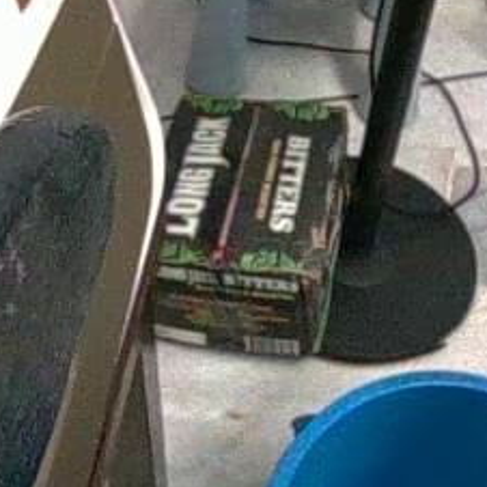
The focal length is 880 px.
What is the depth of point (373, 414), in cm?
65.5
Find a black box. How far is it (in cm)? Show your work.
Location: (255, 167)
Edge pixels: (237, 349), (261, 102)
Apparent span = sqrt((261 - 237)^2 + (349 - 102)^2) = 248 px
Actual span ≈ 26.1 cm
Depth = focal length * actual span / apparent span = 880 * 26.1 / 248 = 92.6 cm
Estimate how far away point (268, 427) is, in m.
0.867
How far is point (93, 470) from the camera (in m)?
0.301
